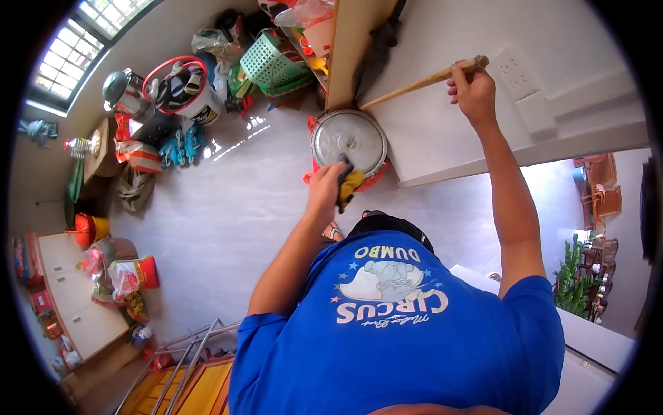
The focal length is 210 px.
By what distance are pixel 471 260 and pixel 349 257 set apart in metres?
1.661

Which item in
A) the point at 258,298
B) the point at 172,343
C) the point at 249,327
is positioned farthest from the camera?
the point at 172,343

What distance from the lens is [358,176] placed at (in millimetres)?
495

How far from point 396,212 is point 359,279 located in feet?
3.811

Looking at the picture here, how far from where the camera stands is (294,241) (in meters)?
0.391

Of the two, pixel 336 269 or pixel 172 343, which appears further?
pixel 172 343

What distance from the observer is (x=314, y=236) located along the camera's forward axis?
39.9cm

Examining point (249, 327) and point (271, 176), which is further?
point (271, 176)

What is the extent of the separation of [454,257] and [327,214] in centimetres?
152.0

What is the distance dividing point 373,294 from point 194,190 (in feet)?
5.257

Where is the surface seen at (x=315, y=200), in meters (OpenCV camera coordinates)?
(-0.035, -0.021, 0.393)

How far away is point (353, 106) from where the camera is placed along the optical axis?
1.257m

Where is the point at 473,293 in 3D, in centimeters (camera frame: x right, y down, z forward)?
(19.1, 11.2, 22.8)

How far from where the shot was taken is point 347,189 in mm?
460

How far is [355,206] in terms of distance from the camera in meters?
1.421

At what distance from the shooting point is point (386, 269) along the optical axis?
33.3cm

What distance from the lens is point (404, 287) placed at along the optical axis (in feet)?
0.983

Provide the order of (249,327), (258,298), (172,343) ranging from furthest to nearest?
1. (172,343)
2. (258,298)
3. (249,327)

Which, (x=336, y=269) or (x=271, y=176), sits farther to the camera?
(x=271, y=176)

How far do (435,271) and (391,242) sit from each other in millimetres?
108

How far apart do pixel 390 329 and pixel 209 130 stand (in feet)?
5.283

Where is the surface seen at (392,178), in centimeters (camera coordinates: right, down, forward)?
(40.1, -22.6, 141.4)

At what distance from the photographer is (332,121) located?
114.5 cm
